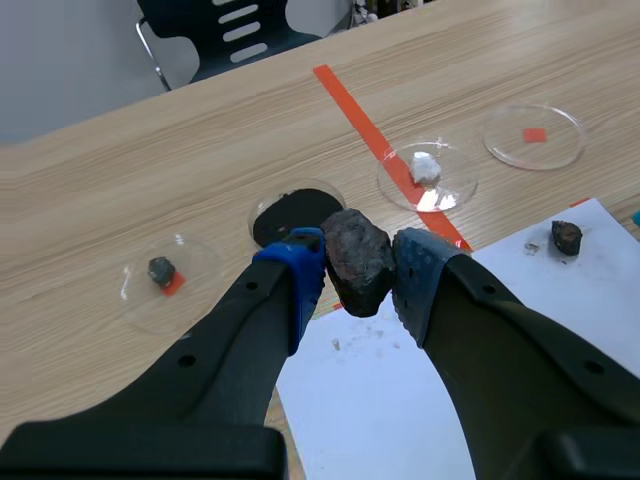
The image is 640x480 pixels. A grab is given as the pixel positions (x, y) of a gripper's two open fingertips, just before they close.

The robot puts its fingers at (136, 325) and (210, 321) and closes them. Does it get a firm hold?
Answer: No

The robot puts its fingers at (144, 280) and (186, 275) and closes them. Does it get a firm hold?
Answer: Yes

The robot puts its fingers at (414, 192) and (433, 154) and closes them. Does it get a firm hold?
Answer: Yes

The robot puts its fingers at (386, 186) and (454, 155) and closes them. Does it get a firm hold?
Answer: Yes

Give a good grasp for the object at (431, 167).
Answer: [[398, 169], [452, 172]]

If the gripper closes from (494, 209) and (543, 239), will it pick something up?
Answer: No

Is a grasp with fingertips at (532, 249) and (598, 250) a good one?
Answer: Yes

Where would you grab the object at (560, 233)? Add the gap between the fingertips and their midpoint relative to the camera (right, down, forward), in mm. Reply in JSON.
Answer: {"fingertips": [[532, 227], [594, 256]], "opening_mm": 48, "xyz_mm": [188, -5, 307]}

